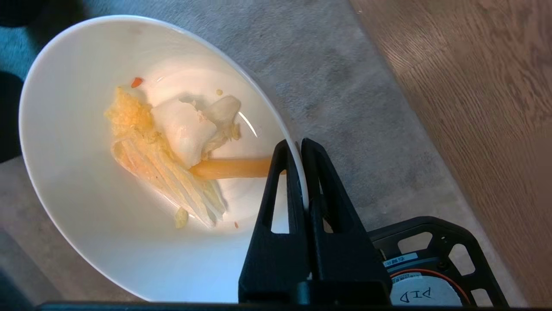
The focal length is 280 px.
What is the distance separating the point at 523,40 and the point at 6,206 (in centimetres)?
169.3

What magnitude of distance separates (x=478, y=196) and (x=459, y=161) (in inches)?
4.58

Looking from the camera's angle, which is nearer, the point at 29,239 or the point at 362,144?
the point at 362,144

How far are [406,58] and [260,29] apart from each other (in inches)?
14.90

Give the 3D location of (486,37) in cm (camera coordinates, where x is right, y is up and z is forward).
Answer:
(49.2, 28.2, 64.9)

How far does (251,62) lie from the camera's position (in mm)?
747

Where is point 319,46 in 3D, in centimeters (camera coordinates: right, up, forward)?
(10.7, 28.3, 71.5)

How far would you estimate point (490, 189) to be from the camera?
29.32 inches

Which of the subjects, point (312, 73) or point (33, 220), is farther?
point (33, 220)

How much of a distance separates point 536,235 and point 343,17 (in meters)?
0.788

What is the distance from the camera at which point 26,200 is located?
1004 mm

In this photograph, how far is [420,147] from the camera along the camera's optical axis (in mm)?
743

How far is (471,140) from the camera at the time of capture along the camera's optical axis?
0.717 meters

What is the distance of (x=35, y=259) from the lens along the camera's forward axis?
3.521 feet

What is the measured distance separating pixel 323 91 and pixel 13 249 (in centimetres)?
132.1

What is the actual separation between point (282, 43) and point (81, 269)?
1109mm

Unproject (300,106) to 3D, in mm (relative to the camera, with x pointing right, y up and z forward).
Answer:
(63, 140, 767)

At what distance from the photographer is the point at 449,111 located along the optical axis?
707 mm

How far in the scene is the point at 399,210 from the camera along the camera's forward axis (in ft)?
2.614

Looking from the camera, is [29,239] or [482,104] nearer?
[482,104]

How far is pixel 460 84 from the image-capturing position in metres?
0.686
